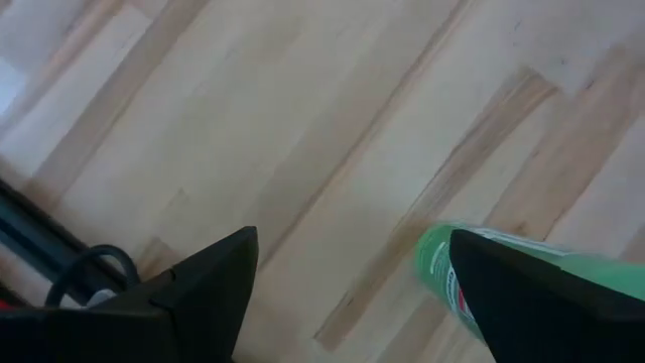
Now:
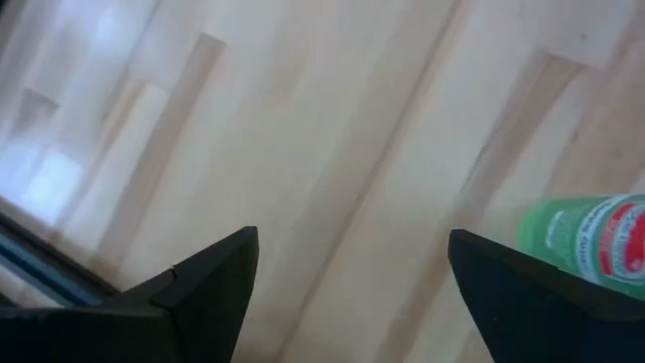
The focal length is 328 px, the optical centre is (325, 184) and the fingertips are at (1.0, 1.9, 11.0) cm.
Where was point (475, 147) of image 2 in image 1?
[446, 149]
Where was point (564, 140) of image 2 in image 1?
[525, 157]
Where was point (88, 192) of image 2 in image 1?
[32, 109]
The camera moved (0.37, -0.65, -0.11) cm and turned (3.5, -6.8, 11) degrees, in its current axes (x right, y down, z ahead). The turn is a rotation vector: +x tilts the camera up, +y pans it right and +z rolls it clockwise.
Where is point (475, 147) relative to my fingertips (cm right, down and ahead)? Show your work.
Match in image 1: (446, 149)
Lens distortion: small
Without the rotation = (446, 149) rotated by (-3.5, 6.8, -11) degrees = (484, 141)
Disparity in x = 484 - 475 = 9 px, too small to triangulate
Depth by eye: about 20.8 cm
Right of the camera = (x - centre x) * depth / focal length = (475 - 325) * 20.8 / 328 = 9.5 cm
Down from the camera = (y - centre y) * depth / focal length = (147 - 184) * 20.8 / 328 = -2.3 cm
Offset = (right, down, depth) - fingertips = (9.5, -2.3, 20.8) - (1.0, 1.9, 11.0) = (8.5, -4.2, 9.8) cm
Would closing now pinch that exact spot? no
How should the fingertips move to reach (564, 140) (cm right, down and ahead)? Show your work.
Match in image 1: (525, 157)
Lens distortion: small
Without the rotation = (525, 157) rotated by (-3.5, 6.8, -11) degrees = (573, 131)
Disparity in x = 573 - 564 = 9 px, too small to triangulate
Depth by eye: about 19.9 cm
Right of the camera: about 14.8 cm
Down from the camera: about -2.7 cm
Offset = (right, down, depth) - fingertips = (14.8, -2.7, 19.9) - (1.0, 1.9, 11.0) = (13.8, -4.6, 8.9) cm
Would closing now pinch that exact spot? no
